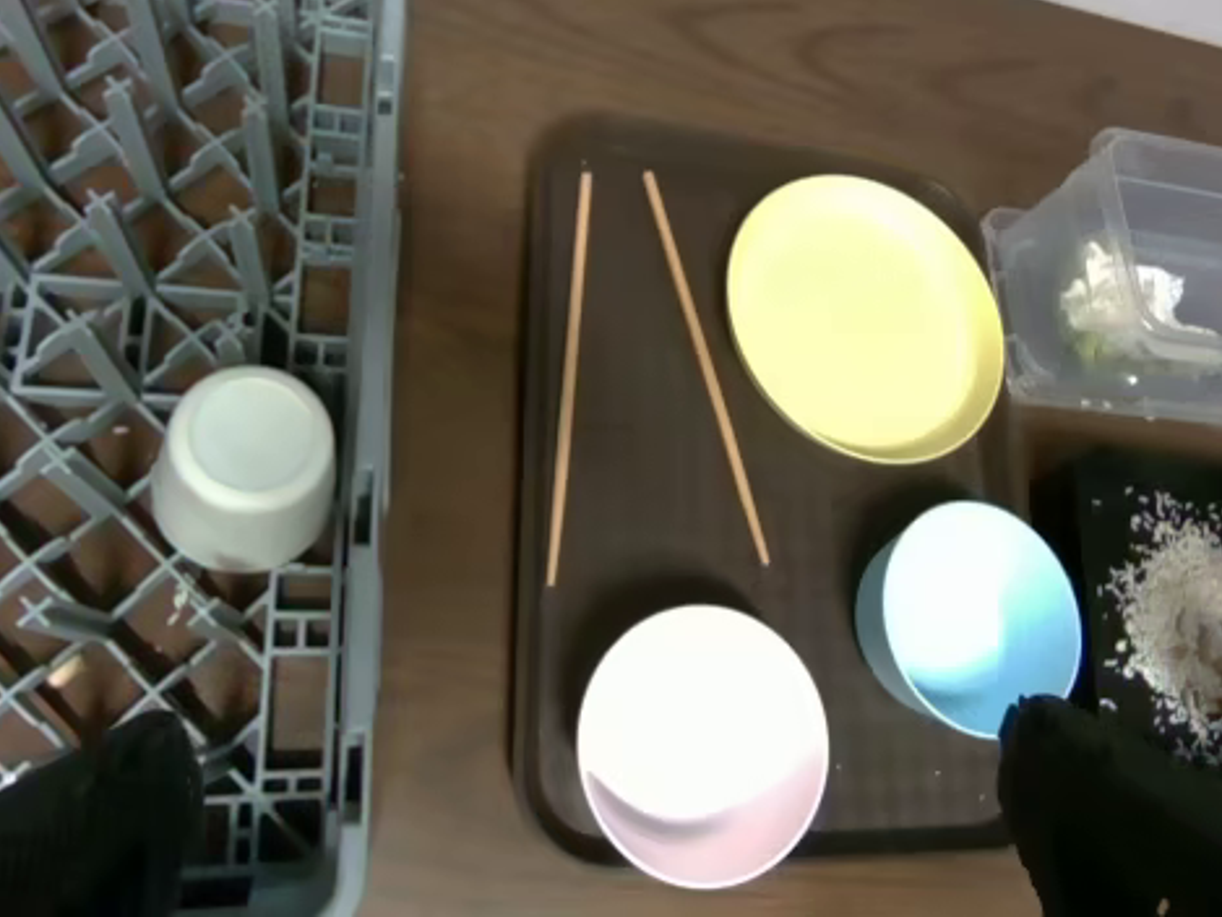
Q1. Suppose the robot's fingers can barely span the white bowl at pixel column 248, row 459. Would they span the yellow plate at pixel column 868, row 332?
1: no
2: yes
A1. 1

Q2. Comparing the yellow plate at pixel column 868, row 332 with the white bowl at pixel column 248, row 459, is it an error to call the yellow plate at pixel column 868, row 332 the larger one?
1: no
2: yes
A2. 1

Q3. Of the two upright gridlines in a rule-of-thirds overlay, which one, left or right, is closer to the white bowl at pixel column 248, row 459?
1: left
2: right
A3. 1

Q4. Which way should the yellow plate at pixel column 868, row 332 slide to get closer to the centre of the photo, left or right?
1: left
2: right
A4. 1

